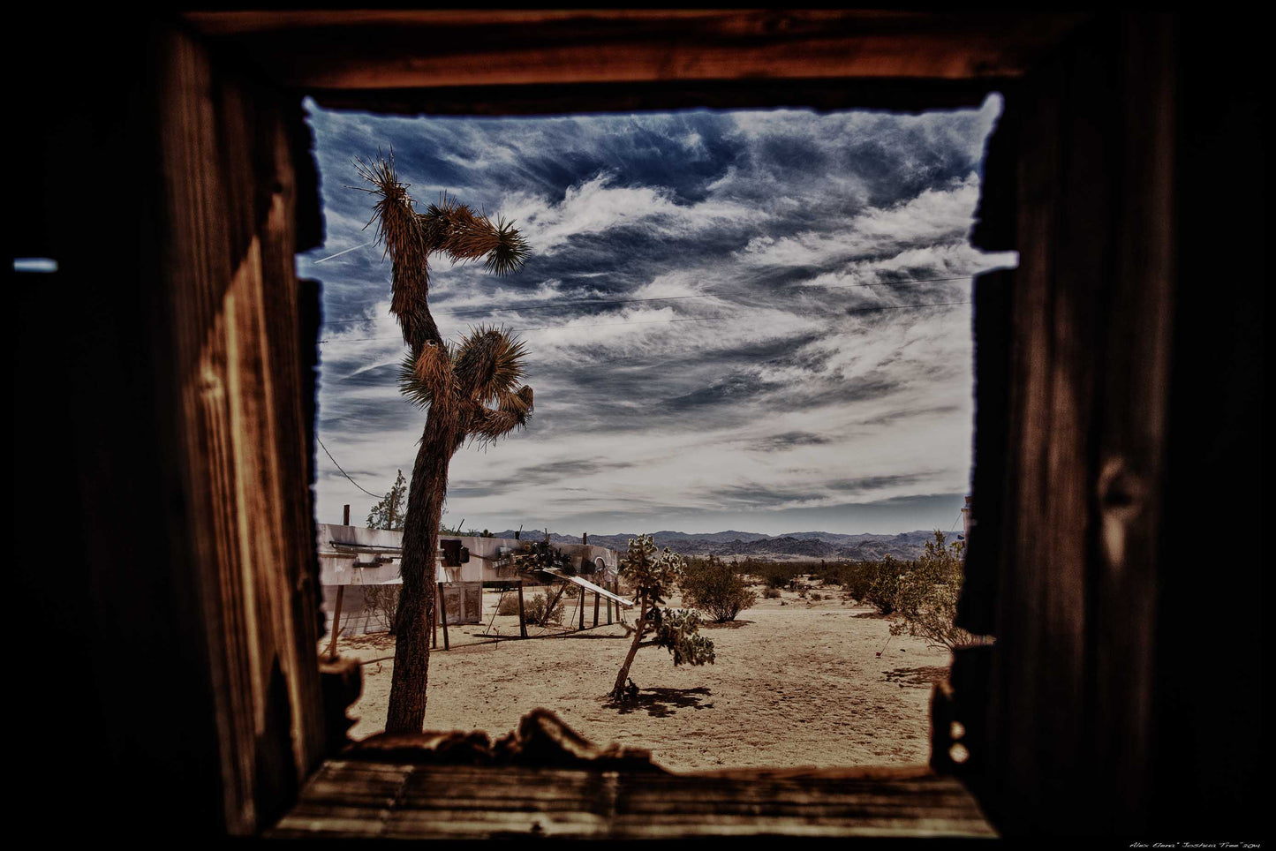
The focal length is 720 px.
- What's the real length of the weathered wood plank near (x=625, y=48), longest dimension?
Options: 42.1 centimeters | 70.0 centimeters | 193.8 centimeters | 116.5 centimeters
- 70.0 centimeters
